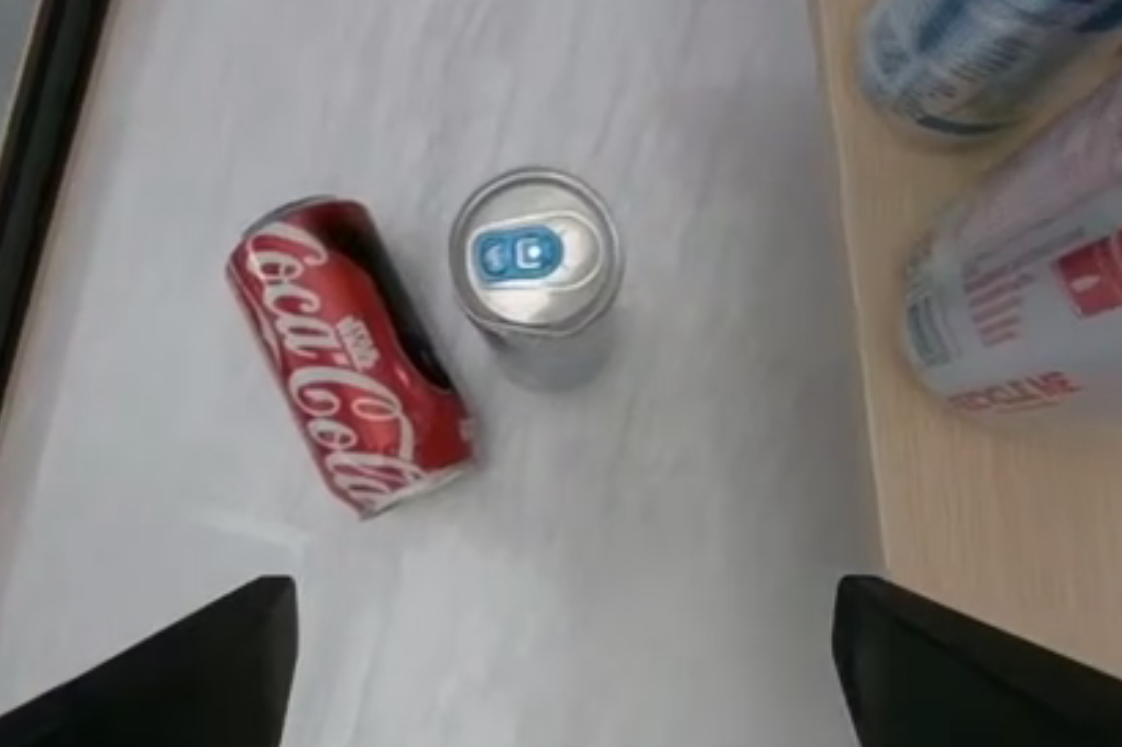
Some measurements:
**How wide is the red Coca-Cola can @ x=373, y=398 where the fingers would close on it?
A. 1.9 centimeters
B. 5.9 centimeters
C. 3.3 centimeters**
B.

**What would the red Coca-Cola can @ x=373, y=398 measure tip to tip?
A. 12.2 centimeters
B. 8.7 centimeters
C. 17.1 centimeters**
A.

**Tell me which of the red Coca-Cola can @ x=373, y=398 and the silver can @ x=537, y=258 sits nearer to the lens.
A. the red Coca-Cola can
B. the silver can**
B.

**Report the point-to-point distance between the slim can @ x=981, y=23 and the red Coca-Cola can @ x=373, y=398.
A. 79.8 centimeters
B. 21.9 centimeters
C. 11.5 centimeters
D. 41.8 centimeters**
B.

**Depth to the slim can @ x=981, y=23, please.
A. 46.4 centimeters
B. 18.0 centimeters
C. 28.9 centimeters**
B.

